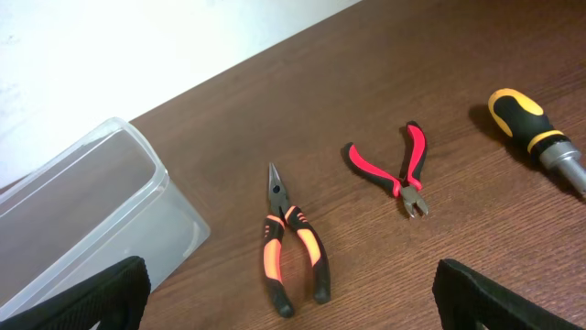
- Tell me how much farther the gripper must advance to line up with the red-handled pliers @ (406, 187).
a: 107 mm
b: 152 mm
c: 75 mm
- b
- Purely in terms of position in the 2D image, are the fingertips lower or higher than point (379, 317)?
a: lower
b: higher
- b
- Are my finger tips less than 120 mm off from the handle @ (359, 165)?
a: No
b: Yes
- a
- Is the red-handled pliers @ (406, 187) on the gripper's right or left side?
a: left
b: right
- b
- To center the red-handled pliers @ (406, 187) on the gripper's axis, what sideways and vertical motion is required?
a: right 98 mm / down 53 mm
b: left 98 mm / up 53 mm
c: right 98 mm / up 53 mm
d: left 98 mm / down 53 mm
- a
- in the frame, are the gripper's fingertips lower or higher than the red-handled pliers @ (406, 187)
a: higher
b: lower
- b
